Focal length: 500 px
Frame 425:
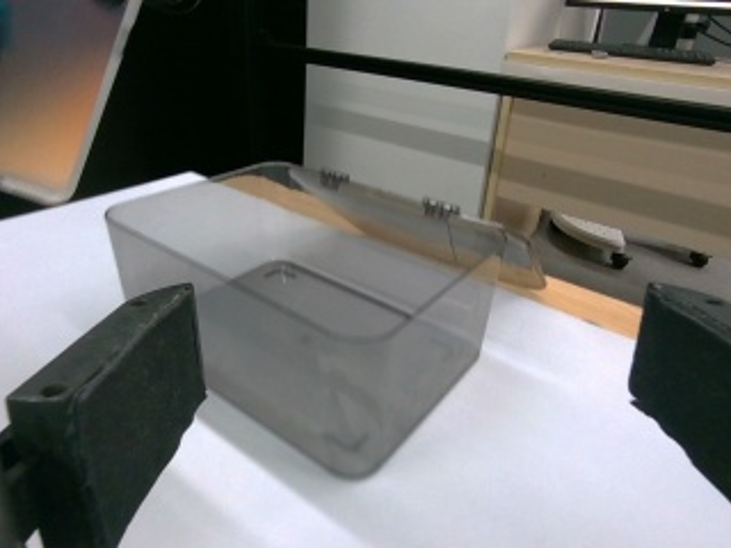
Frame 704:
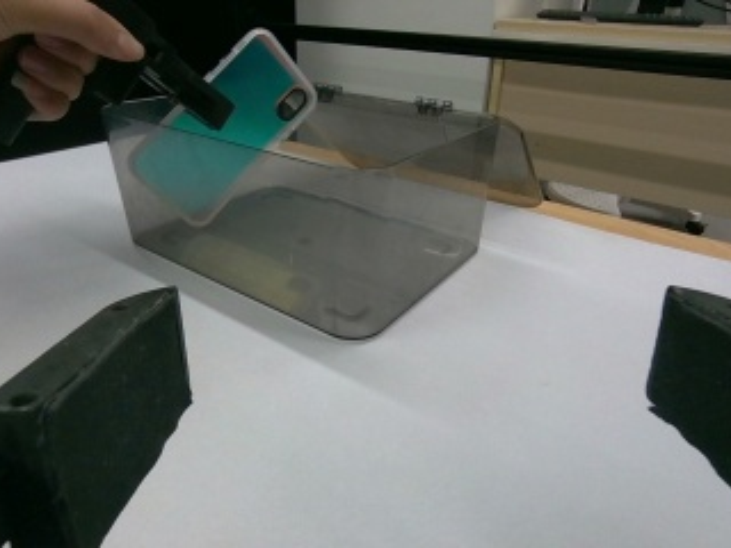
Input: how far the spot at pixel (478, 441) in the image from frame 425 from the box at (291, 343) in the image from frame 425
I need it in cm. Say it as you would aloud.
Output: Fourteen centimetres.
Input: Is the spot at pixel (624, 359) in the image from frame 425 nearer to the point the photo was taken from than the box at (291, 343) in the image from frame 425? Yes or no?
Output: No.
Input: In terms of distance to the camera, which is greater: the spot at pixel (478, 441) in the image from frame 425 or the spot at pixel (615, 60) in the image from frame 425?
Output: The spot at pixel (615, 60) in the image from frame 425.
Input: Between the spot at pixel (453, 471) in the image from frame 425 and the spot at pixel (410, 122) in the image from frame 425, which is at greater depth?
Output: The spot at pixel (410, 122) in the image from frame 425.
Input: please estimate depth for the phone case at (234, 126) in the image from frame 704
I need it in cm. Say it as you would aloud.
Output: Thirty-seven centimetres.
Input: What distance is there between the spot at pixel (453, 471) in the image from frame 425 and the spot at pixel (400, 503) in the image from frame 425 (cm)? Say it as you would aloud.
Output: Four centimetres.
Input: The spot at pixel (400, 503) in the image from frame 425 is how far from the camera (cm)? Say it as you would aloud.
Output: Twenty-six centimetres.
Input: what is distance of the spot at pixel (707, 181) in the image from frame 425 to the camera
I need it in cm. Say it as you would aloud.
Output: One hundred twenty centimetres.
